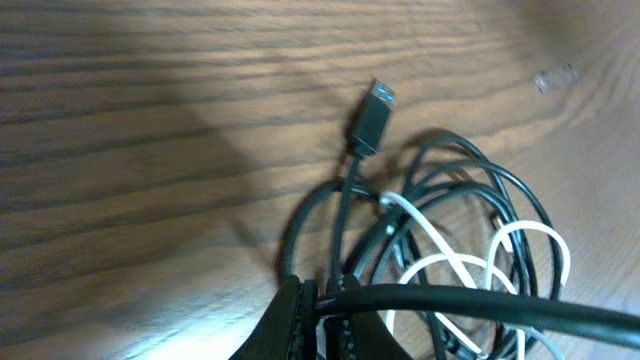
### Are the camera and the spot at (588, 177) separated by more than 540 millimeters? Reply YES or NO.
NO

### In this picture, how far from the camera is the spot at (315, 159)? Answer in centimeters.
I'd say 14.5 centimeters.

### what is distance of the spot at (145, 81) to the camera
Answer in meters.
The depth is 0.112 meters.

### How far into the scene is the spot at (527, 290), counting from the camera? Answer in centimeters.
About 20.7 centimeters.

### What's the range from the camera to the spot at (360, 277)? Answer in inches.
6.0 inches.

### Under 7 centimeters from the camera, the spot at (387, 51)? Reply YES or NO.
NO

